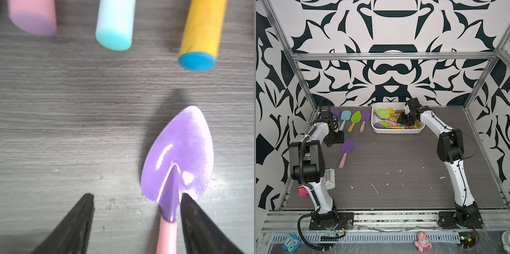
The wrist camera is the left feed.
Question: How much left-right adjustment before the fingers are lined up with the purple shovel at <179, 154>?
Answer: Right 4.2 cm

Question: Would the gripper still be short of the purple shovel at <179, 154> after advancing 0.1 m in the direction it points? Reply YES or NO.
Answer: NO

